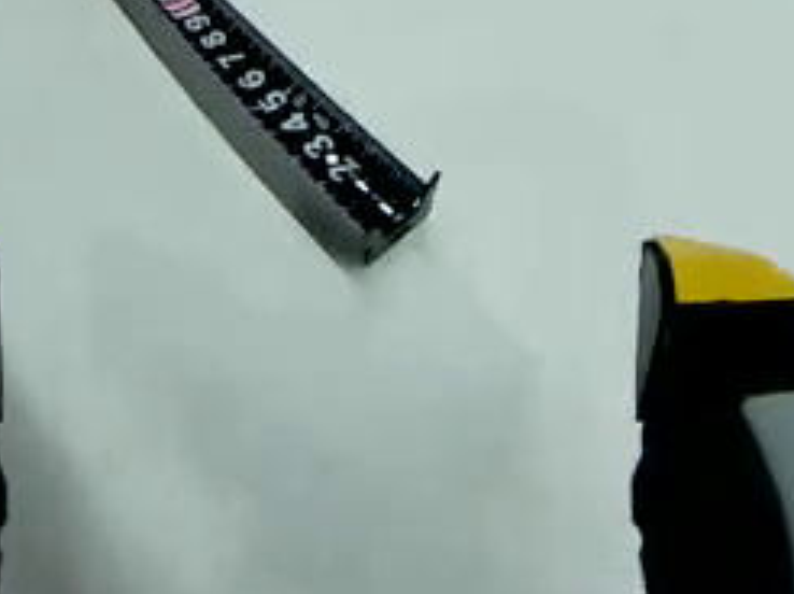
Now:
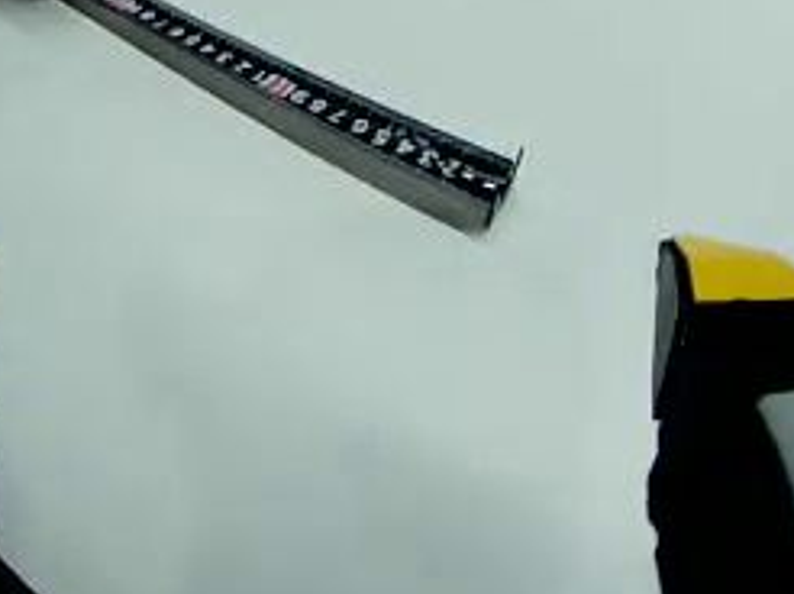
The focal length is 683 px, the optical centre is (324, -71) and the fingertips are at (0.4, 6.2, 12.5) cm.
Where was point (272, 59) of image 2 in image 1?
out of view
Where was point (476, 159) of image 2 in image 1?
[378, 168]
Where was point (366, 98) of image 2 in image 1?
[273, 45]
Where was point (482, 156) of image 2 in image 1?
[388, 165]
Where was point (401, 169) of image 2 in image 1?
[278, 153]
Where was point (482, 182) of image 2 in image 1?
[378, 202]
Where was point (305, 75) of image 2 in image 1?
out of view
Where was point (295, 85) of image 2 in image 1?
[199, 6]
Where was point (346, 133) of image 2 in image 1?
[230, 86]
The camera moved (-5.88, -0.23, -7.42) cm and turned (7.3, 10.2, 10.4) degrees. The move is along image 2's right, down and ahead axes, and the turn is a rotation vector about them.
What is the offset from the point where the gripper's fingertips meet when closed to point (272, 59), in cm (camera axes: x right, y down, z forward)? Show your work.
Match in image 1: out of view, so can't triangulate
Depth by eye ≈ 29.2 cm
Right of the camera = (x - centre x) · depth / focal length = (272 - 324) · 29.2 / 683 = -2.2 cm
Down from the camera = (y - centre y) · depth / focal length = (59 - (-71)) · 29.2 / 683 = 5.6 cm
Offset = (right, down, depth) - fingertips = (-2.2, 5.6, 29.2) - (0.4, 6.2, 12.5) = (-2.6, -0.6, 16.7) cm
If I closed now, would that point be between the fingertips? no
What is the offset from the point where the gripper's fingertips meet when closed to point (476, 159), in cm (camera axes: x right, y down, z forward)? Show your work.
Match in image 1: (378, 168)
Lens distortion: noticeable, but triangulation still works here
With the camera's turn undone = (378, 168) rotated by (-7.3, -10.2, -10.4) degrees = (309, 266)
Shift in x = 309 - 476 = -167 px
Pixels from centre = 309 - 324 = -15 px
Depth = (focal length · move right - pixels from centre · move ahead) / shift = (683 · (-5.88) - (-15) · (-7.42)) / (-167) = (-4016.04 - 111.3) / (-167) = -4127.34 / (-167) = 24.7 cm
Right of the camera ≈ 5.8 cm
Down from the camera ≈ 8.8 cm
Offset = (right, down, depth) - fingertips = (5.8, 8.8, 24.7) - (0.4, 6.2, 12.5) = (5.4, 2.6, 12.2) cm
If I closed now, would that point be between the fingertips? no
